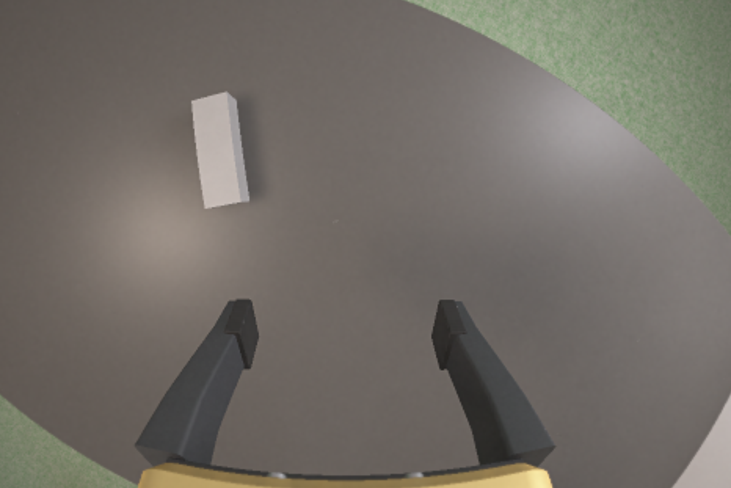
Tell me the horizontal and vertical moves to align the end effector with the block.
0.094 m to the left; 0.044 m up

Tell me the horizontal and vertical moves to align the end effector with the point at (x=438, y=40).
0.080 m to the right; 0.129 m up

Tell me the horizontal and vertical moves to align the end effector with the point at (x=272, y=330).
0.064 m to the left; 0.106 m down

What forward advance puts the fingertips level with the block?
Approximately 0.131 m

